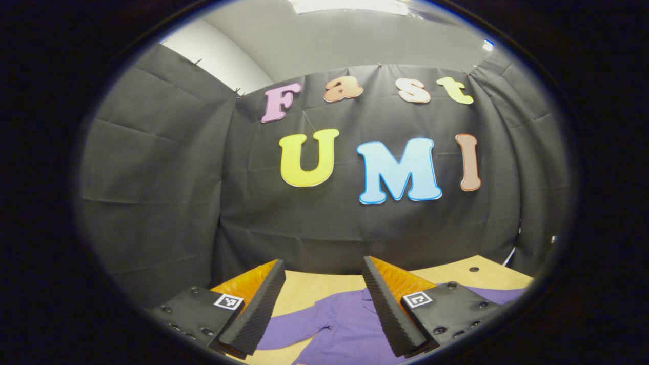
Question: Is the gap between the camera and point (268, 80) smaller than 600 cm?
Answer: yes

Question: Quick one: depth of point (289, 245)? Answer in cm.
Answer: 77 cm

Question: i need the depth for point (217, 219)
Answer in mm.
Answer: 988 mm

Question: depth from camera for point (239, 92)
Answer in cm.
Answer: 145 cm

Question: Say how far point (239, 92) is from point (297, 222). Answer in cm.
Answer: 179 cm

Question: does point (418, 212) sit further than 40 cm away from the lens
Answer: yes

